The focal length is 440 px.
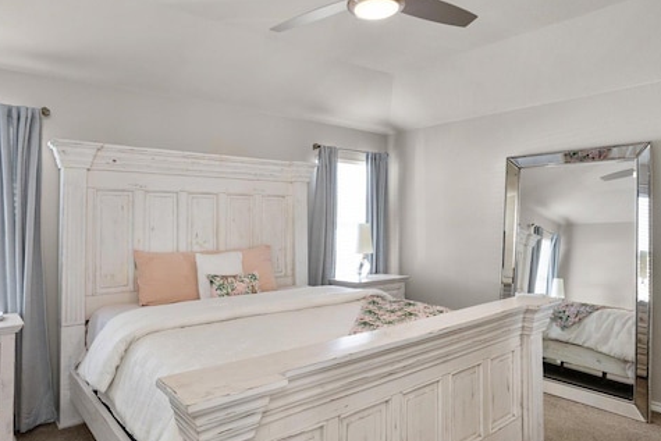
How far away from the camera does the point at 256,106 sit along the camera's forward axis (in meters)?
3.97

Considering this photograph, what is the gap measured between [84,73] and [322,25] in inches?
67.1

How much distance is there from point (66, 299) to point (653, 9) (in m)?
4.15

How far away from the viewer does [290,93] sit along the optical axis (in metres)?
3.93

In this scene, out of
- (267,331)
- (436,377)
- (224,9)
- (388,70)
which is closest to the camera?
(436,377)

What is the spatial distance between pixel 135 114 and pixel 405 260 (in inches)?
123

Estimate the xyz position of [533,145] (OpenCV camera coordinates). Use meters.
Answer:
(1.78, -0.66, 3.93)

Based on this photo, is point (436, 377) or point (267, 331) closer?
point (436, 377)

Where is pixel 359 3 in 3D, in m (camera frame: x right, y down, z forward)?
(0.12, -0.89, 1.81)

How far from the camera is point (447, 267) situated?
4.56 metres

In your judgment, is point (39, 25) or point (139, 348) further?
point (39, 25)

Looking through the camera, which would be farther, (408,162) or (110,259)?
(408,162)

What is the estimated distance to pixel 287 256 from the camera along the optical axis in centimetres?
401

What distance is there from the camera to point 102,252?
3027 mm

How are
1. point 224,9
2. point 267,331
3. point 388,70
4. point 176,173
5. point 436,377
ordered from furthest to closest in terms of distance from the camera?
1. point 388,70
2. point 176,173
3. point 224,9
4. point 267,331
5. point 436,377

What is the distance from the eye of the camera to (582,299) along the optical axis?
345cm

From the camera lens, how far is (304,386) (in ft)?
4.36

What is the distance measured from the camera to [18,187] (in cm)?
275

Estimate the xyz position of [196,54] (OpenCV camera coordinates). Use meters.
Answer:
(-0.98, -1.21, 3.17)

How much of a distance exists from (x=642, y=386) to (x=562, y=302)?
729mm

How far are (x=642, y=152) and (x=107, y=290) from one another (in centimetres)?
395

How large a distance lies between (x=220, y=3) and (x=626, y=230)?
10.6 feet

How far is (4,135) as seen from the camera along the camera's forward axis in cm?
272
